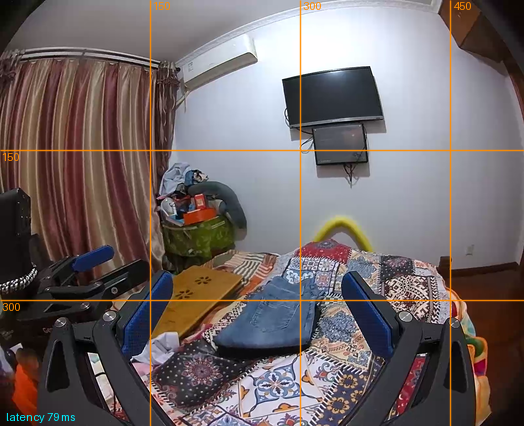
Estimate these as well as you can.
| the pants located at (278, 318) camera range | 0.481 m. |
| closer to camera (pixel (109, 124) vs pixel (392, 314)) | Pixel (392, 314). |
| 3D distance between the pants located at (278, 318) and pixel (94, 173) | 1.675 m. |
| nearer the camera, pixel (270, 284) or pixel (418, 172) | Pixel (270, 284). |
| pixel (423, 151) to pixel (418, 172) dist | 0.168 m. |
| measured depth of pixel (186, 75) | 1.662 m. |
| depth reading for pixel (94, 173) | 1.226 m. |
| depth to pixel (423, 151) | 1.050 m. |
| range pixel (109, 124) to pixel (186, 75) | 0.958 m. |
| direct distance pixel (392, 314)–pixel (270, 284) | 0.586 m. |
